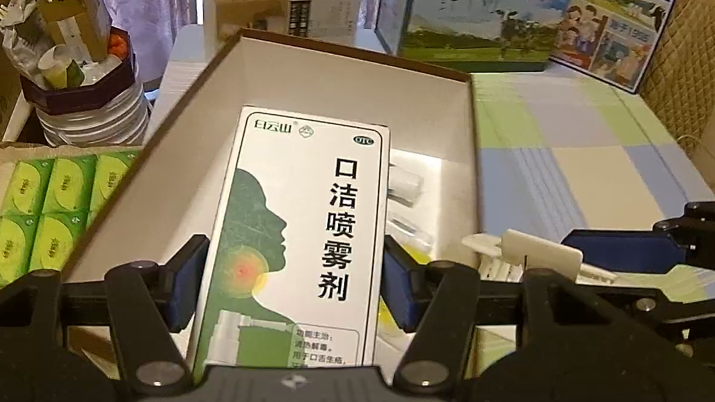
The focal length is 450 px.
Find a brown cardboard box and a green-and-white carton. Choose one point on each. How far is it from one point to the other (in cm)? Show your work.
Brown cardboard box: pixel (78, 22), depth ≈ 87.4 cm
Green-and-white carton: pixel (290, 286), depth ≈ 10.3 cm
Difference across the image ≈ 54.1 cm
Depth difference = 87.4 − 10.3 = 77.1 cm
Distance = √(difference across the image² + depth difference²) = √(54.1² + 77.1²) = 94.2 cm
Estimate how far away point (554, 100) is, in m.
0.585
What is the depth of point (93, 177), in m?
0.659
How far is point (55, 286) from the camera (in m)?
0.081
